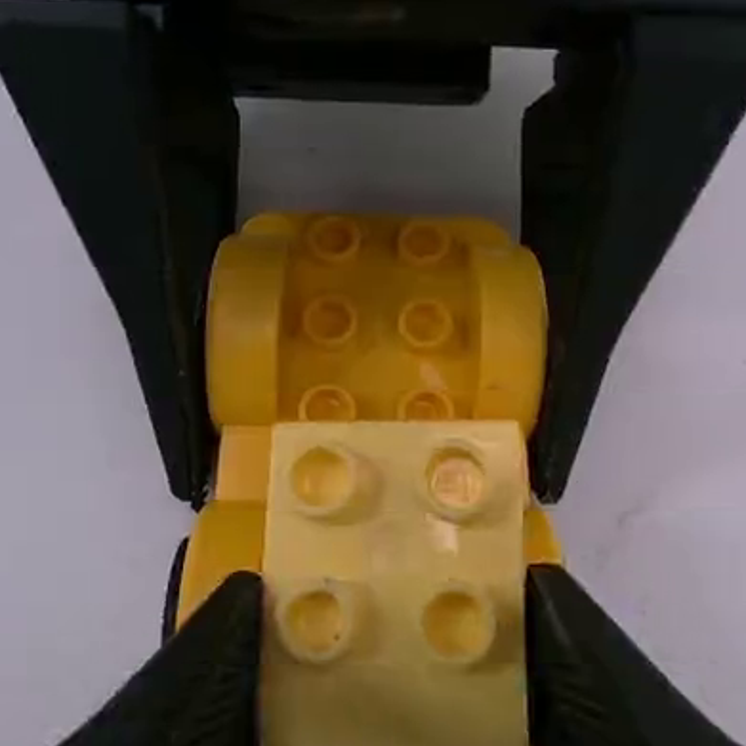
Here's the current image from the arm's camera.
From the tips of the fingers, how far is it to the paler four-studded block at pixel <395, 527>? Around 12 millimeters to the paler four-studded block at pixel <395, 527>.
